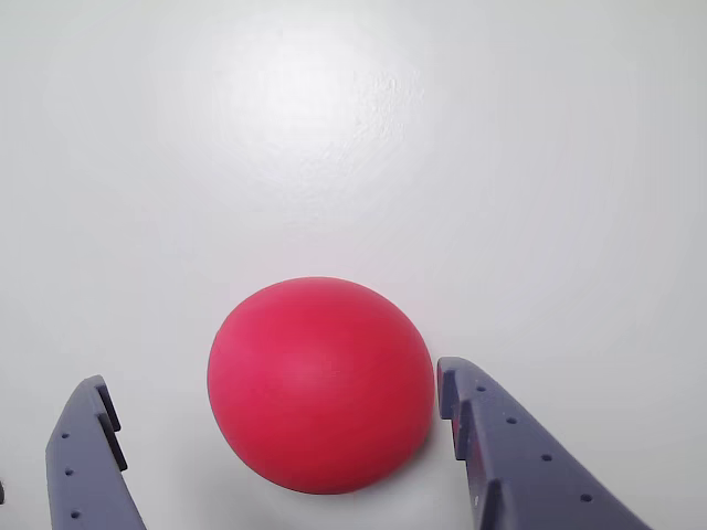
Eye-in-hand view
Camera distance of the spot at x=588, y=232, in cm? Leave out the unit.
20.4
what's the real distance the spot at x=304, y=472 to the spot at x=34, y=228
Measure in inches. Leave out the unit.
5.7
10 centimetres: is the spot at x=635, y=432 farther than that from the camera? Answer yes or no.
yes
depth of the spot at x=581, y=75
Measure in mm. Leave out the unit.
207
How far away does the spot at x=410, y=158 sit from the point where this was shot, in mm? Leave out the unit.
203
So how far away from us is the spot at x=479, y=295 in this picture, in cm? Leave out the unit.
20.2
